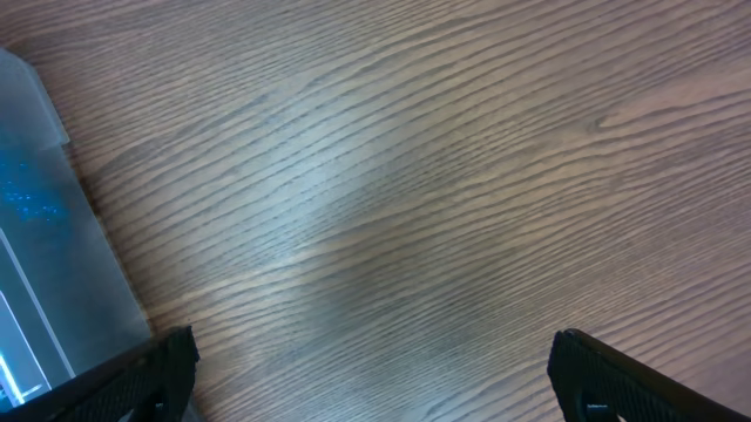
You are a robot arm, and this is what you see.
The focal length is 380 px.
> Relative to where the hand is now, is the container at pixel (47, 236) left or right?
Left, judging by the image.
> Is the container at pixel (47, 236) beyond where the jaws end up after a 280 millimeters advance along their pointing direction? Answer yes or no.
No
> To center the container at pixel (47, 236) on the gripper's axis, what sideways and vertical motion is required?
You'd move 197 millimeters to the left and 38 millimeters down.
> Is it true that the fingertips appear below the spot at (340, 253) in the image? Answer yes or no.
Yes.
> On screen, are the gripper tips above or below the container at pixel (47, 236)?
The gripper tips appear below the container at pixel (47, 236) in the frame.
